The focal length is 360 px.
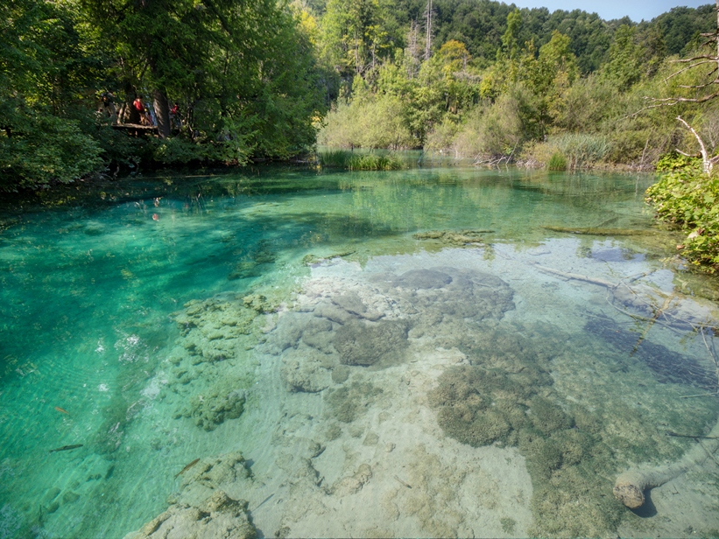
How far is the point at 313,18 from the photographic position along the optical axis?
5124cm

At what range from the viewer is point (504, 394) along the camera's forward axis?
254cm

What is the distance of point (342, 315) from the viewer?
3711 millimetres

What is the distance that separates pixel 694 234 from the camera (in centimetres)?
477

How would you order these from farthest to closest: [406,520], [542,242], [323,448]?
1. [542,242]
2. [323,448]
3. [406,520]

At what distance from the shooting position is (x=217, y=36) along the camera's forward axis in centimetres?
1357

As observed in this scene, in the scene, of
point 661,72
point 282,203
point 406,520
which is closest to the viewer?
point 406,520

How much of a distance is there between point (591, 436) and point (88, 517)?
2772 mm

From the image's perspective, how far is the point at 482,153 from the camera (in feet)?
77.7

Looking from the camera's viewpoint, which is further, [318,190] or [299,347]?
[318,190]

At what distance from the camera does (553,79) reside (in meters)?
20.5

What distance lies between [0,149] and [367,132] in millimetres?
25845

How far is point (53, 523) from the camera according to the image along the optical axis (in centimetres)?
176

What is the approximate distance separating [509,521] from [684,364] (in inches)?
87.4

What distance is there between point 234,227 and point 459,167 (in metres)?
15.2

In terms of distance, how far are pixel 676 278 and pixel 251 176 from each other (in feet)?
46.9

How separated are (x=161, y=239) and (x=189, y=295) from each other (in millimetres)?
2659

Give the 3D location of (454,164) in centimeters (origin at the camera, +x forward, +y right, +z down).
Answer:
(2119, 570, -631)

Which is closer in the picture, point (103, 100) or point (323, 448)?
point (323, 448)

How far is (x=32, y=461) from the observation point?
6.86 ft

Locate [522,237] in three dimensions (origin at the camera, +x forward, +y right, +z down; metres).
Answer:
(6.32, 2.94, -0.57)

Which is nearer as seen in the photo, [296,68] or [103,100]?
[103,100]

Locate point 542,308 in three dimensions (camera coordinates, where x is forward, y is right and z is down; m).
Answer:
(3.75, 1.97, 0.42)
